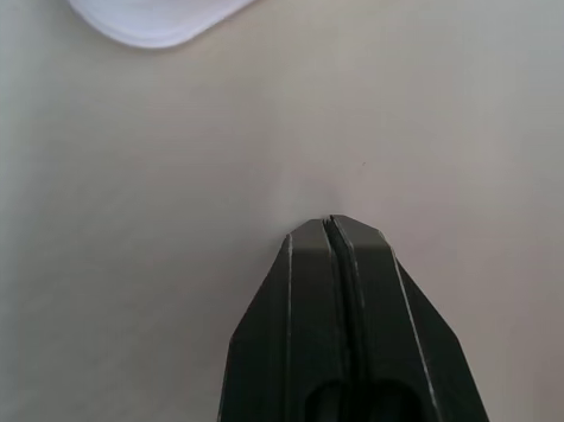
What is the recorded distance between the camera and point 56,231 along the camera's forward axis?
9.2cm

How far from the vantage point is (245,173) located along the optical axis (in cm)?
10.0

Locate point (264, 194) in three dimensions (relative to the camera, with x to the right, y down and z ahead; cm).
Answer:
(-0.4, -0.3, 10.0)

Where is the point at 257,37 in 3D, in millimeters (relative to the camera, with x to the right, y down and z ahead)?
(-5, -37, 100)

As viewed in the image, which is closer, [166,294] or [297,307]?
[297,307]

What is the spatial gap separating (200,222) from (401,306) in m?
0.05

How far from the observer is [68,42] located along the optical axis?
9.4 centimetres

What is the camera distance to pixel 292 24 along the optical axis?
10.2 cm

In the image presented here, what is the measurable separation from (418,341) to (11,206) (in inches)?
3.17

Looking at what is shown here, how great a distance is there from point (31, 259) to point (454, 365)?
0.08 m

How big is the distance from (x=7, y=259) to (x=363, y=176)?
7.4cm

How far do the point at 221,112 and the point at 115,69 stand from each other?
0.073 ft

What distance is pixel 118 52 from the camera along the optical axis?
0.311 feet

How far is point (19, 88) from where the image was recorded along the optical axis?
93mm

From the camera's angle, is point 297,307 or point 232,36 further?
point 232,36

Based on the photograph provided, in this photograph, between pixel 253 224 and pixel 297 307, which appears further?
pixel 253 224

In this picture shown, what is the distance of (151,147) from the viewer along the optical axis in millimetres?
98

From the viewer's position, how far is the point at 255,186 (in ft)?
0.33

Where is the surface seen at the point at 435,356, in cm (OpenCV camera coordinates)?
(2.0, 1.9, 5.9)

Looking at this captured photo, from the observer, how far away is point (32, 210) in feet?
0.31
